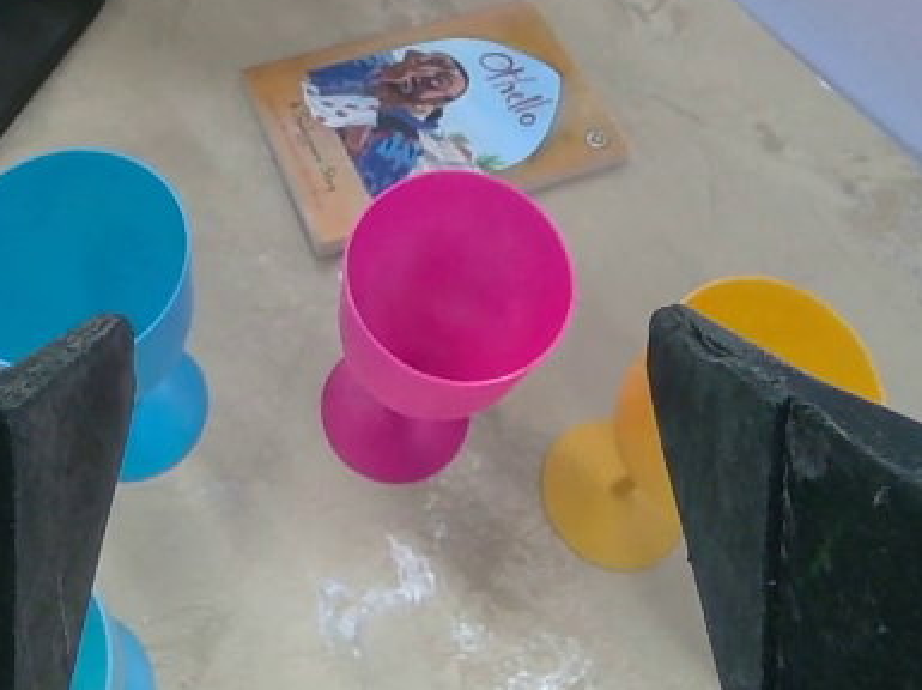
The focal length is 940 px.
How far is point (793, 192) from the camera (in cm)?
57.5
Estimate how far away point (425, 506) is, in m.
0.46
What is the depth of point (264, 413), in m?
0.47
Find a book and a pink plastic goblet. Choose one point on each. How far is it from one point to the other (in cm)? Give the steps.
Book: at (482, 92), depth ~ 57.1 cm
Pink plastic goblet: at (456, 274), depth ~ 39.1 cm
Gap across the image ~ 10.5 cm
Depth gap = 57.1 - 39.1 = 18.0 cm
Distance = sqrt(gap across the image**2 + depth gap**2) = sqrt(10.5**2 + 18.0**2) = 20.8 cm
